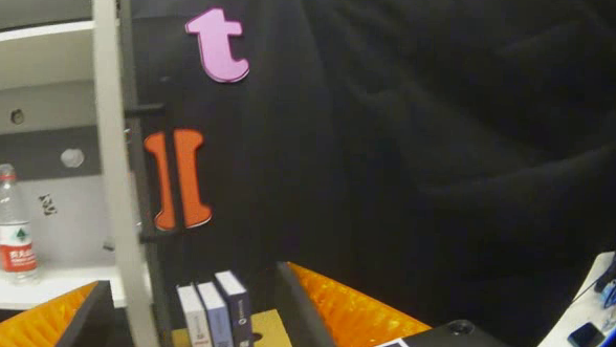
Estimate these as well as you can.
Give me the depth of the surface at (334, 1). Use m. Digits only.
1.047
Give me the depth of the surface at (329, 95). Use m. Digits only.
1.111
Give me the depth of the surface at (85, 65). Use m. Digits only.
0.480
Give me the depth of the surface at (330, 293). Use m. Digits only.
0.127
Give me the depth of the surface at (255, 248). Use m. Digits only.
0.989
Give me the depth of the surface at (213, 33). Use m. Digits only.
0.916
